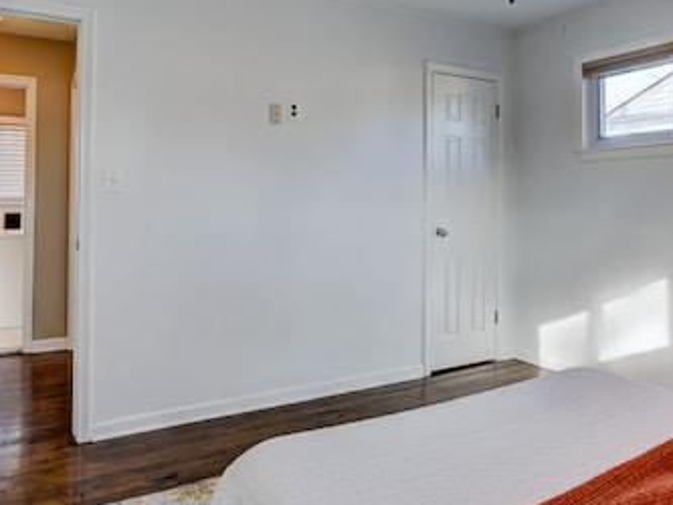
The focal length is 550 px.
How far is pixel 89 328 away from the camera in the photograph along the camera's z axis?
263 centimetres

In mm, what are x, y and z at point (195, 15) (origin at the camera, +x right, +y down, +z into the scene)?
(-734, -1241, 2725)

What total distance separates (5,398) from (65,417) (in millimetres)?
527

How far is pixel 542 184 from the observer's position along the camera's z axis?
3.67 meters

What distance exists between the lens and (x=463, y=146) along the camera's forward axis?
366 centimetres

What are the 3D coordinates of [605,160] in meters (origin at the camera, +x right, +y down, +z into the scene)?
(1.63, -0.57, 3.25)

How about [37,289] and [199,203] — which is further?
[37,289]

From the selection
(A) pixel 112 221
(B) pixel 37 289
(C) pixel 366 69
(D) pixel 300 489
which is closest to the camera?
(D) pixel 300 489

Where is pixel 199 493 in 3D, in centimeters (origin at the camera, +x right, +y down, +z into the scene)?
(-53, 93, 224)

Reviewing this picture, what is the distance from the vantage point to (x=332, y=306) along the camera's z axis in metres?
3.27

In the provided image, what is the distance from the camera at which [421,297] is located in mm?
3579

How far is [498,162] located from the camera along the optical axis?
12.5 feet

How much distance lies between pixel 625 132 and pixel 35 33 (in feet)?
13.5

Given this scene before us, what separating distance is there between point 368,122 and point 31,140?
2646 millimetres

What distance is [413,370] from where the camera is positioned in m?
3.59

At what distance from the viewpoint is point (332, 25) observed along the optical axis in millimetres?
3101

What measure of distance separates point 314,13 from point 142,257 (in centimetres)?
167

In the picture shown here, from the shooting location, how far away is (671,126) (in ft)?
9.79

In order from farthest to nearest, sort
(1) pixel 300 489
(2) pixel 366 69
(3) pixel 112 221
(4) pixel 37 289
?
(4) pixel 37 289, (2) pixel 366 69, (3) pixel 112 221, (1) pixel 300 489

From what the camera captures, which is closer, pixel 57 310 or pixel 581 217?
pixel 581 217

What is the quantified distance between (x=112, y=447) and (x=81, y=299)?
692mm

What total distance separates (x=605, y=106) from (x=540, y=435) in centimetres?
261

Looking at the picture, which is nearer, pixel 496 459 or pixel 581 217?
pixel 496 459
